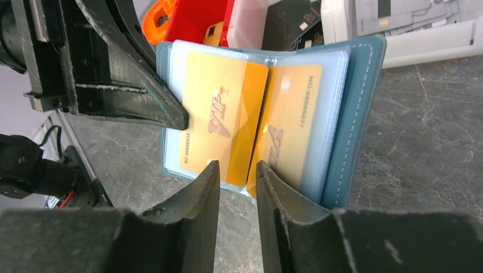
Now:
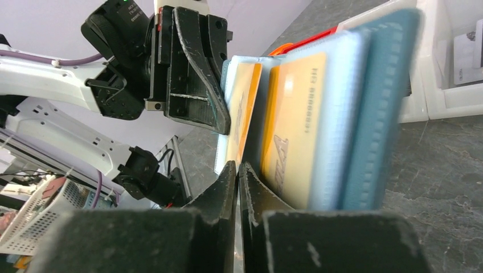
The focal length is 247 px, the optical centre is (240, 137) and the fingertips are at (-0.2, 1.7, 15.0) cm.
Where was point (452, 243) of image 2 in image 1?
[361, 191]
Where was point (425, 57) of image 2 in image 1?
[339, 9]
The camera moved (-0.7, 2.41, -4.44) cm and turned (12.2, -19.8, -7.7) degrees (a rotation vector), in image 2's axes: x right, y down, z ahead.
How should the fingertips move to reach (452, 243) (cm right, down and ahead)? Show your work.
Same point in image 1: (361, 191)
Lens distortion: small
With the camera's turn undone = (361, 191) rotated by (-12.2, 19.8, 7.7) degrees = (499, 307)
Parallax in y = 307 - 243 = 64 px
Pixels from centre = 307 - 137 = 170 px
Depth = (focal length * move down - pixels from centre * move ahead) / parallax = (247 * 2.41 - 170 * (-4.44)) / 64 = (595.27 - (-754.8)) / 64 = 1350.07 / 64 = 21.1 cm
Right of the camera: about 18.3 cm
Down from the camera: about 9.2 cm
From the fingertips = (right, down, depth) - fingertips = (18.3, 9.2, 21.1) - (-0.2, 1.7, 15.0) = (18.5, 7.5, 6.1) cm
Is that point where the fingertips would close? no
